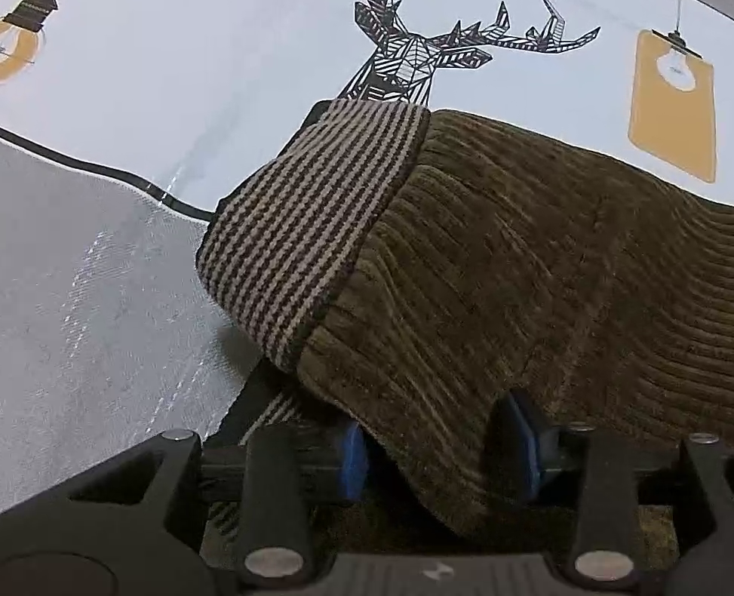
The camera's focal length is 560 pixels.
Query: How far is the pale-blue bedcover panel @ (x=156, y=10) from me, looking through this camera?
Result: Approximately 0.266m
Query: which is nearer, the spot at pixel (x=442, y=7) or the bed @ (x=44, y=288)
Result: The bed @ (x=44, y=288)
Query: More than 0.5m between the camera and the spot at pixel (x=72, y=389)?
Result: No
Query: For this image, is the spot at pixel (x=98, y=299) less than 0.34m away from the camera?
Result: Yes
